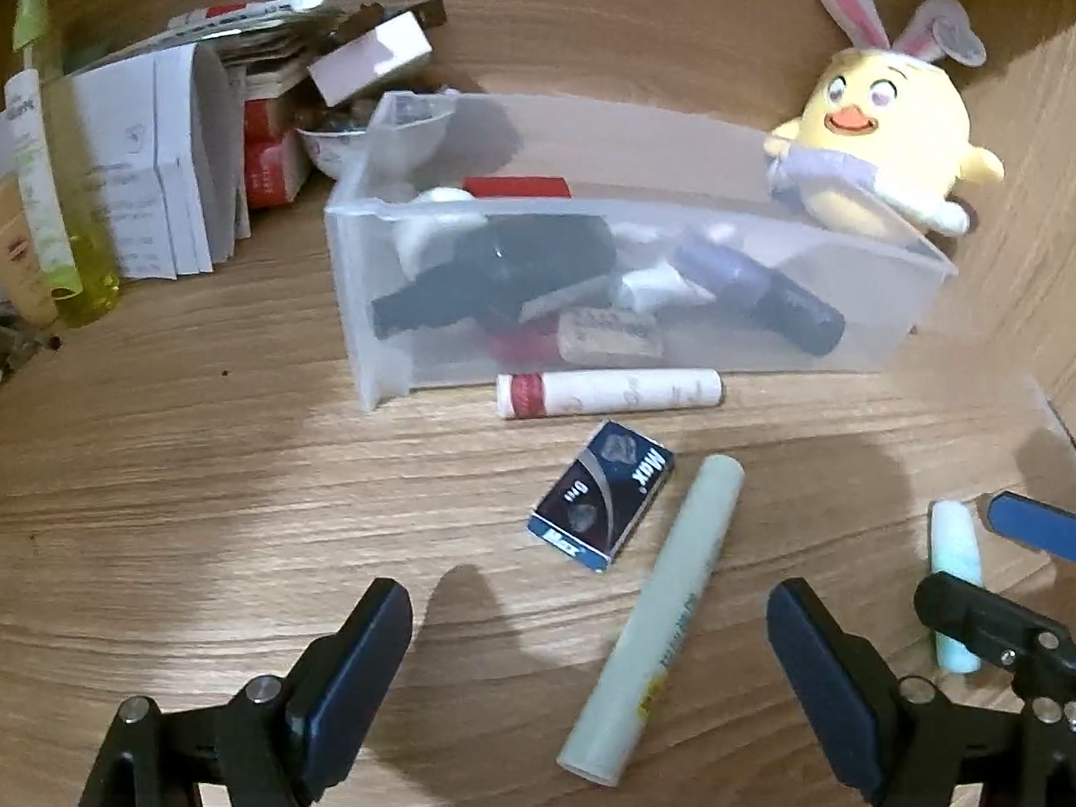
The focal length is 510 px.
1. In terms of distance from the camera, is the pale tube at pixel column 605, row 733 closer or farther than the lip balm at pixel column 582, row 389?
Closer.
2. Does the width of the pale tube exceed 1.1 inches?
Nope.
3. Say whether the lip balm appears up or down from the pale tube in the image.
Up.
